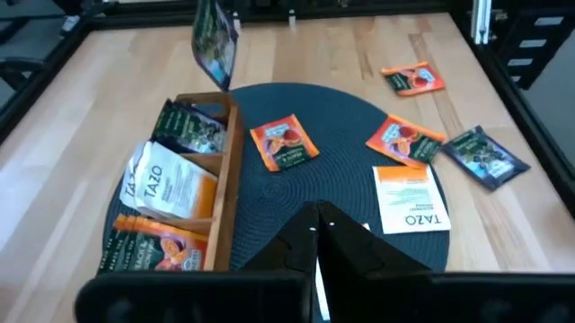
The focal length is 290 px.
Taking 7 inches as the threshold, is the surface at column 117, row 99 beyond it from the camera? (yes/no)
yes

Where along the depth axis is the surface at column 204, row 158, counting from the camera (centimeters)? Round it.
It's about 32 centimeters away.

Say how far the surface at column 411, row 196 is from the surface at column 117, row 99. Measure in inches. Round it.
~18 inches

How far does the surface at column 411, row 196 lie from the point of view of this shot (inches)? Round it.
12 inches, roughly.

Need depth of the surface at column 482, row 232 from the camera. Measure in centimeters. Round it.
It's roughly 29 centimeters from the lens.

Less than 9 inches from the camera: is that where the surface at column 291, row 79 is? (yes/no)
no

